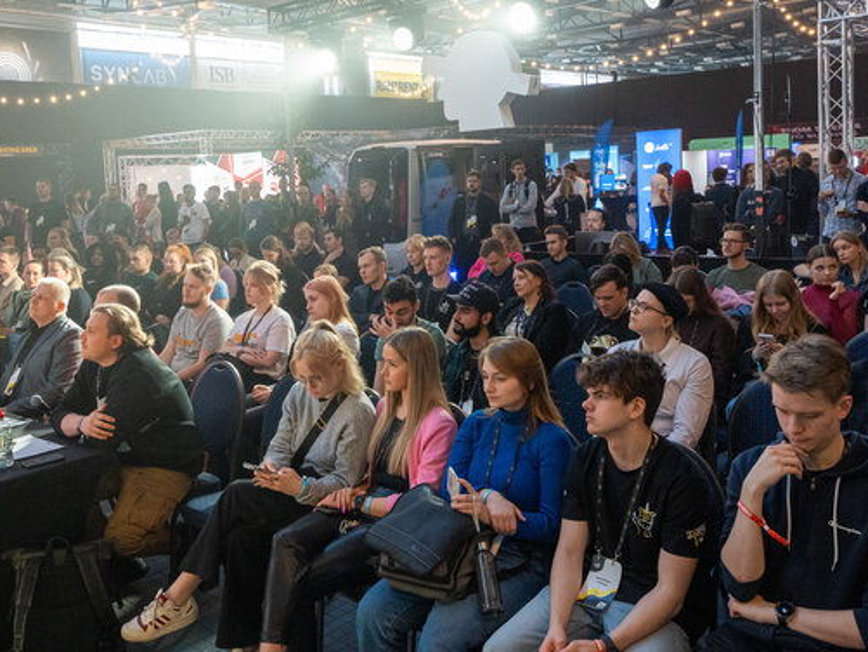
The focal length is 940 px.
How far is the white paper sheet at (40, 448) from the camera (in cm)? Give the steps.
Endpoints: (12, 457), (62, 444)
Real size ≈ 20.5 cm
Size in pixels = √((62 - 12)² + (457 - 444)²) = 52 px
Distance = focal length × real size / size in pixels = 940 × 20.5 / 52 = 370.6 cm
